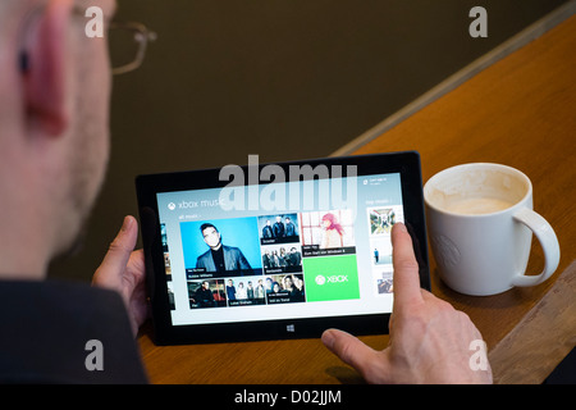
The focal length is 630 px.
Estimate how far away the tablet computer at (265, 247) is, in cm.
81.0
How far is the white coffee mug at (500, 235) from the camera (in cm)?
81.1
